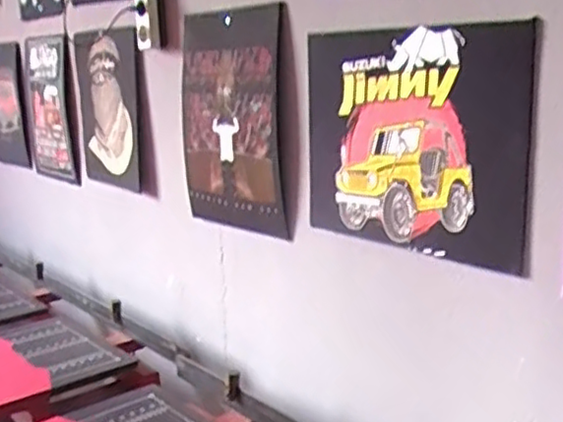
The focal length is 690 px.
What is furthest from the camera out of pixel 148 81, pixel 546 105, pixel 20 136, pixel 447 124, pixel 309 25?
pixel 20 136

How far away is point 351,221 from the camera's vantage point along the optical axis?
1.058 meters

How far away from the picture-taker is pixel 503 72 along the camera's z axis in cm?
83.5

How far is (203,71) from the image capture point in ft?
4.175

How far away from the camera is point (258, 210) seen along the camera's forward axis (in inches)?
49.44

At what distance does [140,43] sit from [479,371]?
36.10 inches

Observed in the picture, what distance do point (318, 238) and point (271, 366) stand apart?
0.348 meters

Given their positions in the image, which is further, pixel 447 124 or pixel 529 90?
pixel 447 124

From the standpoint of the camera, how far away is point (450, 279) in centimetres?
95.4

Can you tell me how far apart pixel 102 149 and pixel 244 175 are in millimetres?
529

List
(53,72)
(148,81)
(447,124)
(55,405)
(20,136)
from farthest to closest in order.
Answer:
(20,136) → (53,72) → (148,81) → (55,405) → (447,124)

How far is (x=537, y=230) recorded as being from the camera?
2.723 ft

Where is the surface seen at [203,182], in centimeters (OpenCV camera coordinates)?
(-15.6, -5.7, 136.3)

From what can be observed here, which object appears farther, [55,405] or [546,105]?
[55,405]

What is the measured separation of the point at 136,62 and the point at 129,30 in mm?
86

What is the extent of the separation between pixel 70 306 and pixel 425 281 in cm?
105.7

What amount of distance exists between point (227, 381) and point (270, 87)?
1.683 ft

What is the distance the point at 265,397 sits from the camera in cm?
137.7

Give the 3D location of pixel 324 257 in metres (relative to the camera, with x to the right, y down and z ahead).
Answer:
(0.074, 0.080, 1.186)

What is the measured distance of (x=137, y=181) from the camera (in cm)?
154.9

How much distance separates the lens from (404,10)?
933 mm

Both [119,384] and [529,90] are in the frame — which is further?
[119,384]

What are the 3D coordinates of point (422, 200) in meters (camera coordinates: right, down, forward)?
(0.195, -0.015, 0.952)
